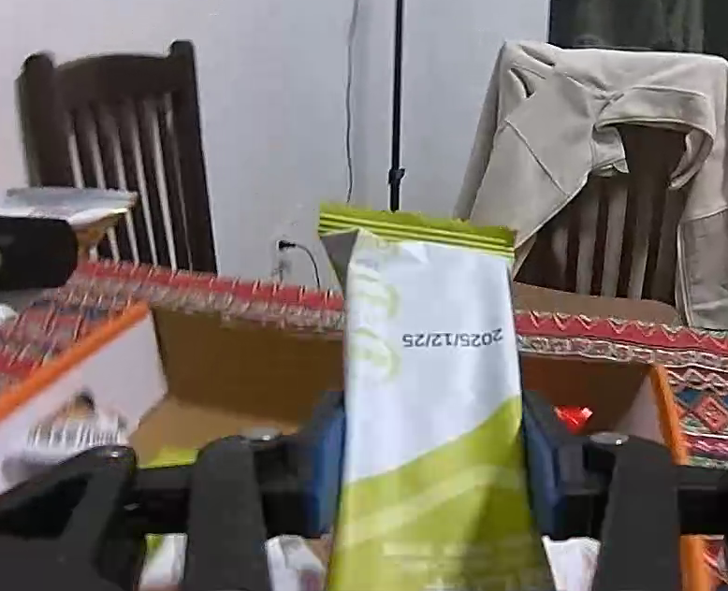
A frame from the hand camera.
**Depth reading at the surface at (48, 388)?**
Roughly 14.1 in.

**What's the depth to the surface at (313, 39)?**
62.9 in from the camera.

**Please tell me whether the surface at (1, 406) or the surface at (408, 172) is farther from the camera.**
The surface at (408, 172) is the more distant one.

